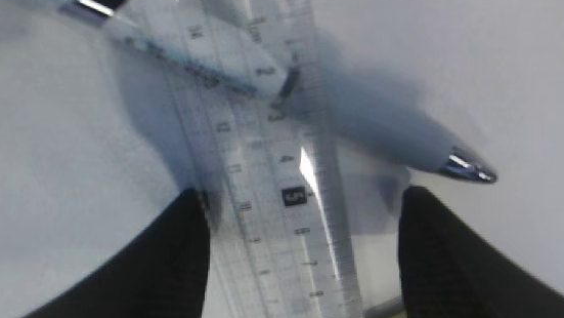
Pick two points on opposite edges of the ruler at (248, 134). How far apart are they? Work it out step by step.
Actual size ≈ 3.0 cm
Edge pixels: (191, 150), (325, 115)
Apparent size = sqrt((325 - 191)^2 + (150 - 115)^2) = 138 px
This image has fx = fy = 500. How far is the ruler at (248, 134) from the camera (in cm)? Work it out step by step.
Distance from the camera = focal length * actual size / apparent size = 500 * 3.0 / 138 = 10.9 cm
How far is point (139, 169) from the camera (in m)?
0.110
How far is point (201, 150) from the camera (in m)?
0.106
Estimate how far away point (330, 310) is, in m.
0.132
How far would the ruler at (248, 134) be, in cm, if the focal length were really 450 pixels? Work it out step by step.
Distance from the camera = focal length * actual size / apparent size = 450 * 3.0 / 138 = 9.8 cm
